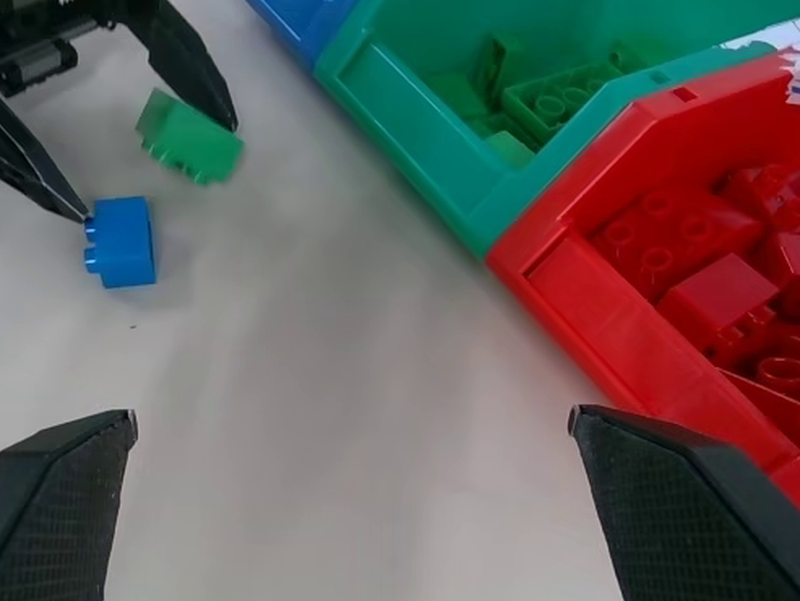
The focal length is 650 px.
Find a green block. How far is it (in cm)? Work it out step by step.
Position in the image: (182, 140)
Edges: (141, 116), (235, 167)
Size in pixels = √((235 - 141)² + (167 - 116)²) = 107 px
Physical size ≈ 4.3 cm
Depth = focal length · physical size / size in pixels = 650 · 4.3 / 107 = 26.1 cm
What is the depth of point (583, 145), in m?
0.209
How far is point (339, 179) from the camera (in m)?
0.277
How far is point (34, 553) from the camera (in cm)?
6.8
